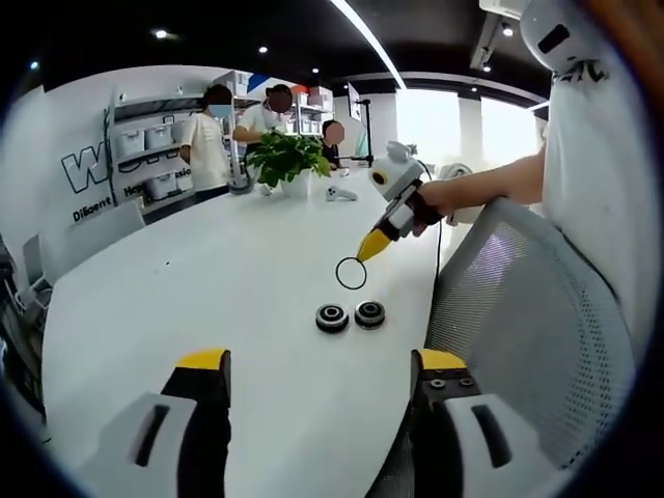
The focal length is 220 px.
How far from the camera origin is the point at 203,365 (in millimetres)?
81

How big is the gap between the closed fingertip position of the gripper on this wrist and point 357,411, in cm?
12.0

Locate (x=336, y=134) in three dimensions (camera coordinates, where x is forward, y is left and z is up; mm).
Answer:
(2127, -96, 1279)

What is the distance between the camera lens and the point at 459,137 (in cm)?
411.9

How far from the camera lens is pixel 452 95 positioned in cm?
371.7

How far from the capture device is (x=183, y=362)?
7.9 cm

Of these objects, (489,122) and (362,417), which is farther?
(489,122)

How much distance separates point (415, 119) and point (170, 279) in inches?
229.22

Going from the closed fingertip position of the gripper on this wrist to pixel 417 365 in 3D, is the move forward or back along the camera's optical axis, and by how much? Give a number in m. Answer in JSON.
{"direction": "back", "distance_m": 0.030}

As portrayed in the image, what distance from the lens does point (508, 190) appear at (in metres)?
0.248

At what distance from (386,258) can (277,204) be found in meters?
0.572

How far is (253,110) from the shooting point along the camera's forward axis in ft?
4.571

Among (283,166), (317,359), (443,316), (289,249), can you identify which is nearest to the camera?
(317,359)

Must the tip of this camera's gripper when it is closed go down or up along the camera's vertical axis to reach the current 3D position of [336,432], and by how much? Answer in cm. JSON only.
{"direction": "down", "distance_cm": 11.2}

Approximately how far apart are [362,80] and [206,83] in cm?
394.6

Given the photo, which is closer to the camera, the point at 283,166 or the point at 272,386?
the point at 272,386

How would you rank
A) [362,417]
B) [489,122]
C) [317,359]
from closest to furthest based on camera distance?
[362,417] < [317,359] < [489,122]

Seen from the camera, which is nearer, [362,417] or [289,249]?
[362,417]

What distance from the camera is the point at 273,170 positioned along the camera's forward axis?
870 millimetres

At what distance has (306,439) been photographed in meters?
0.149

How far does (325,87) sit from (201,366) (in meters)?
5.722

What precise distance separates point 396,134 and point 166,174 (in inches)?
198.96

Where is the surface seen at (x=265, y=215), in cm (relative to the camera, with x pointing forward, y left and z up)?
(75.4, 22.4, 13.3)

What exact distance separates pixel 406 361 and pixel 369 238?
0.543 ft

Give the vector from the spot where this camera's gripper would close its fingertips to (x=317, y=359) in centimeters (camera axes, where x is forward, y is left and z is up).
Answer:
(12.3, 1.5, -6.9)

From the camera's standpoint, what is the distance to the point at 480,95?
3343 millimetres

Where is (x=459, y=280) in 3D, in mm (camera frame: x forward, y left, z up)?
(307, -212, -45)
